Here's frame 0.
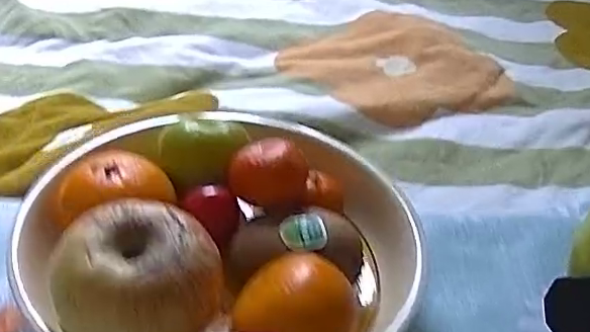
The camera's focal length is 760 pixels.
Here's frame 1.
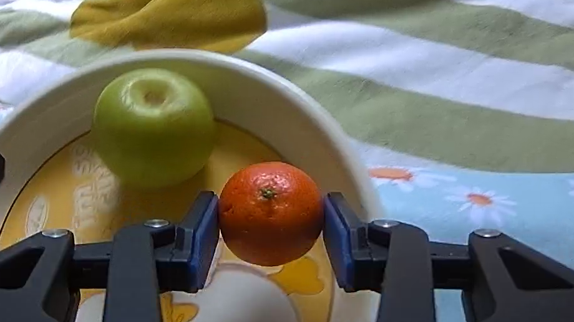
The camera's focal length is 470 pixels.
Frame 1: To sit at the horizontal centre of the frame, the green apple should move right.
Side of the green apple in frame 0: left.
